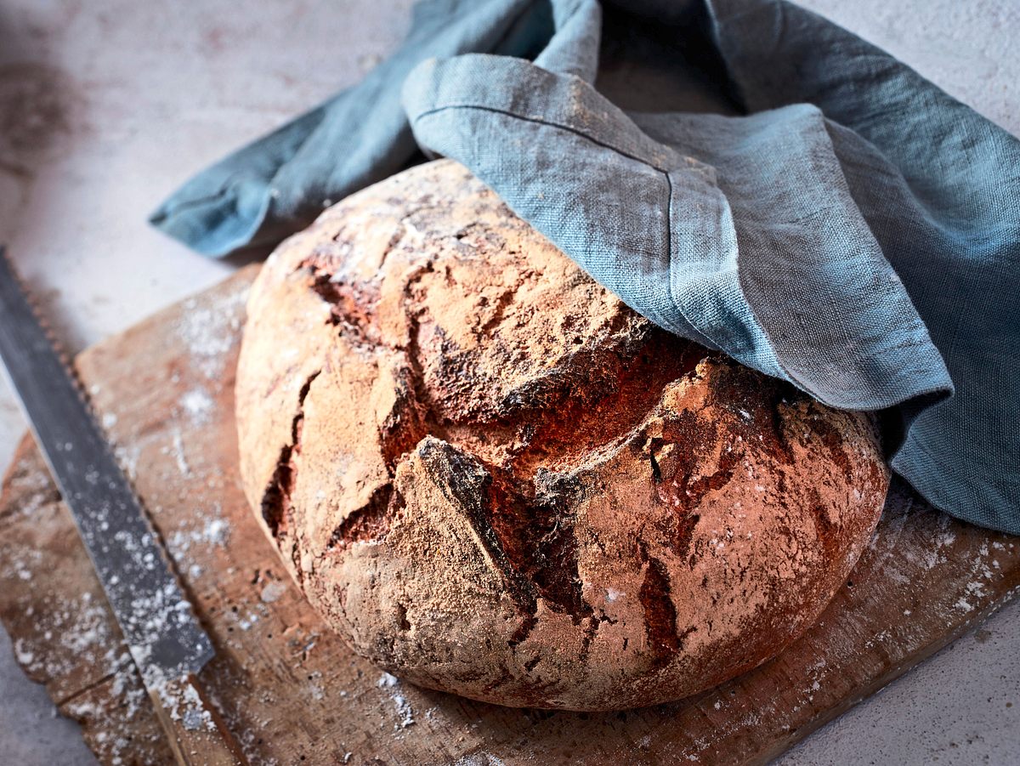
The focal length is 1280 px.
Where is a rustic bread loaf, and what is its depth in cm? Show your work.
Location: (527, 462)
Edges: (246, 325), (818, 610)
Size in pixels = √((818 - 246)² + (610 - 325)²) = 639 px
Real size ≈ 23.0 cm
Depth = focal length × real size / size in pixels = 1280 × 23.0 / 639 = 46.1 cm
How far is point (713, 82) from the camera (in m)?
0.60
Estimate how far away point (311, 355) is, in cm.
49.4
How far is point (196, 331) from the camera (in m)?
0.65
